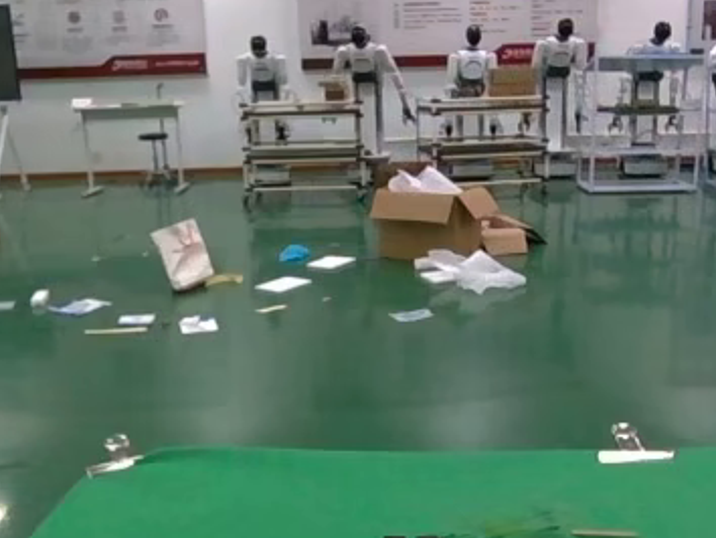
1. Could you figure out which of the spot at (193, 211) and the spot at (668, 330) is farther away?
Between the spot at (668, 330) and the spot at (193, 211), the one that lies farther from the camera is the spot at (193, 211).
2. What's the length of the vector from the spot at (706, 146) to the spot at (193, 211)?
The direct distance between the spot at (706, 146) and the spot at (193, 211) works out to 12.1 ft.
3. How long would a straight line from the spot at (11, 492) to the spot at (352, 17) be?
The distance separating the spot at (11, 492) and the spot at (352, 17) is roughly 15.2 ft.
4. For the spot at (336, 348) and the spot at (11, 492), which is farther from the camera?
Comparing how far the spot at (336, 348) and the spot at (11, 492) are from the camera, the farther is the spot at (336, 348).
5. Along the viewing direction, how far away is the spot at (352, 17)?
The z-distance from the camera to the spot at (352, 17) is 19.5 ft.
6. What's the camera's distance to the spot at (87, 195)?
The camera's distance to the spot at (87, 195) comes out to 20.1 ft.
